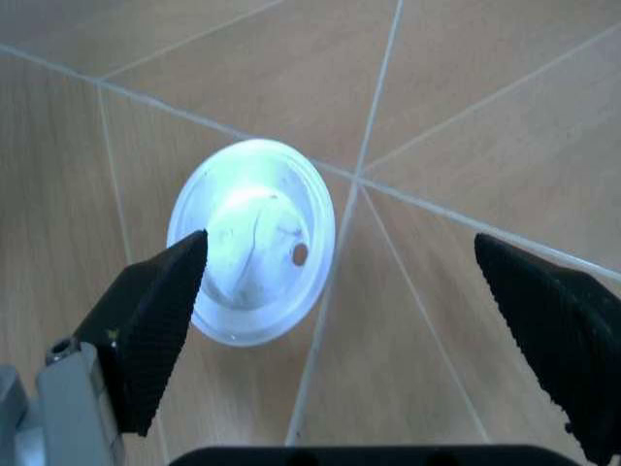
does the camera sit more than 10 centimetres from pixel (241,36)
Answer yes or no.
yes

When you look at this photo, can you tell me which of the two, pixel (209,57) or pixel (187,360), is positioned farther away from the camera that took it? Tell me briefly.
pixel (209,57)

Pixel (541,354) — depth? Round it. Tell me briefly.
Estimated at 9 centimetres.

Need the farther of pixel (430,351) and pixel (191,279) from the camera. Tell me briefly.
Pixel (430,351), by depth.

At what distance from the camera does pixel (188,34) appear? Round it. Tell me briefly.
Roughly 26 centimetres.

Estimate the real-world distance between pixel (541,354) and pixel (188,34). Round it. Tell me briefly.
That's roughly 29 centimetres.

